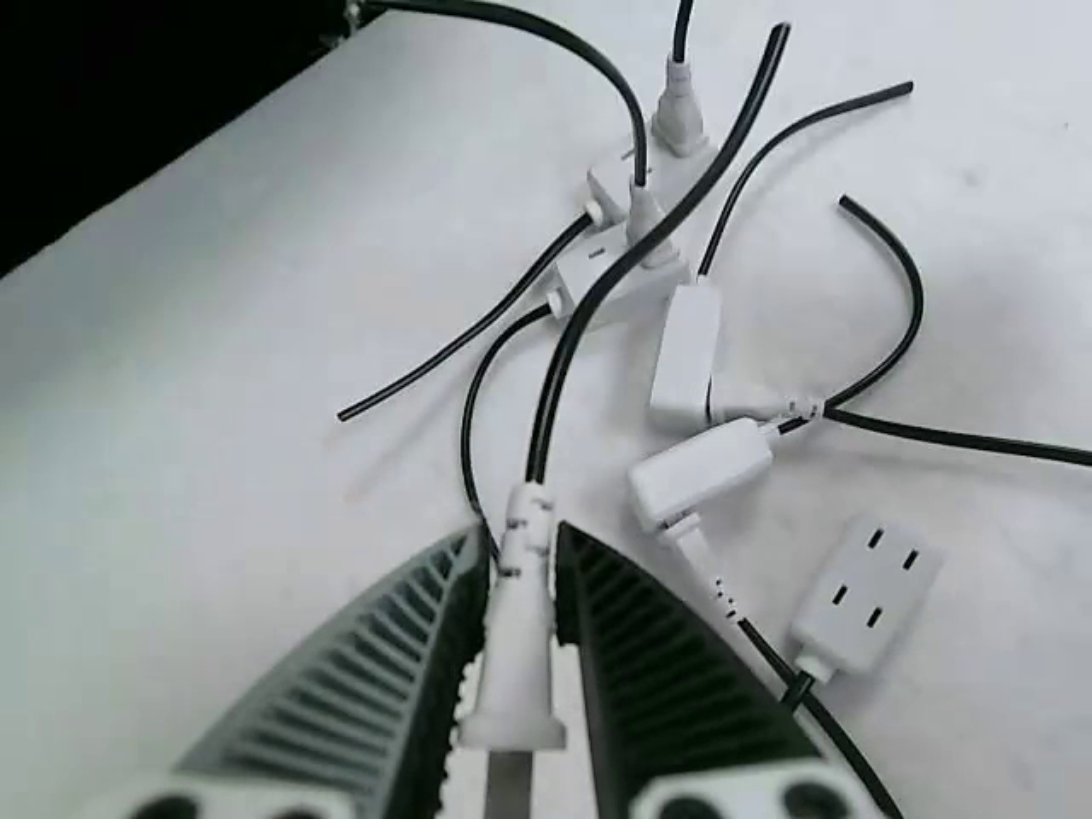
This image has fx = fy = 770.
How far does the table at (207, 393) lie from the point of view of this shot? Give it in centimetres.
34.9cm, roughly.
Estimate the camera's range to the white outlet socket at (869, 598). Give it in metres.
Depth: 0.243m.
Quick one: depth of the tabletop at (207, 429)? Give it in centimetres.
Looks like 34.3cm.
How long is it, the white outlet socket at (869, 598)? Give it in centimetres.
I'd say 5.1cm.
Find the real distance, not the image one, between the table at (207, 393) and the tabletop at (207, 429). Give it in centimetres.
1.7cm
